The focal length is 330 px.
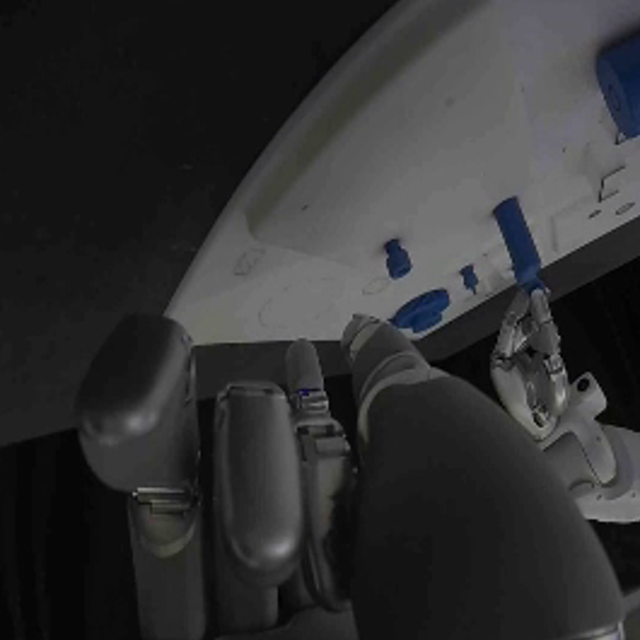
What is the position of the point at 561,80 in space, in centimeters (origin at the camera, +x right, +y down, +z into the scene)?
(10.2, -9.5, 11.1)

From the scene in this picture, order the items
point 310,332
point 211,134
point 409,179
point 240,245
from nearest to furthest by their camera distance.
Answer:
point 211,134 < point 409,179 < point 240,245 < point 310,332

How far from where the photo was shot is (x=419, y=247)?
19.1cm

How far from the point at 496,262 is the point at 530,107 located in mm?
166

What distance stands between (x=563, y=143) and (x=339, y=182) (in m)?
0.143

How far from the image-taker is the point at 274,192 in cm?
12.3

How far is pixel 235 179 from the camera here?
0.435 feet

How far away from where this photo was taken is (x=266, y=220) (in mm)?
127

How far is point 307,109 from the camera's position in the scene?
0.361 ft

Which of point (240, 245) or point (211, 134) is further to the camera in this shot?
point (240, 245)

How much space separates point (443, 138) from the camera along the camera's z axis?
4.54 inches

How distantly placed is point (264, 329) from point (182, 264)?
0.098 metres

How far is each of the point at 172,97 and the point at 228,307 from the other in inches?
4.74

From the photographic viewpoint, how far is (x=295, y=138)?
0.114m

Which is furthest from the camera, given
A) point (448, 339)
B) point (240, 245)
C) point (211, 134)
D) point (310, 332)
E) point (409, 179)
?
point (448, 339)

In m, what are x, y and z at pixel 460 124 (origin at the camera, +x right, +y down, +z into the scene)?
(0.050, -0.062, 0.110)

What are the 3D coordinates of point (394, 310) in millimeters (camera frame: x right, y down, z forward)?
(75, -9, 323)

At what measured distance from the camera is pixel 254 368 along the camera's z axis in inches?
13.22

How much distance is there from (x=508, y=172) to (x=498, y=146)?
2.5cm

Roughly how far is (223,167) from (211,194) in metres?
0.012

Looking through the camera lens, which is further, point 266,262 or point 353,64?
point 266,262

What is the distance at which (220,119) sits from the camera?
0.355ft

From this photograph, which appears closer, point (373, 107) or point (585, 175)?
point (373, 107)
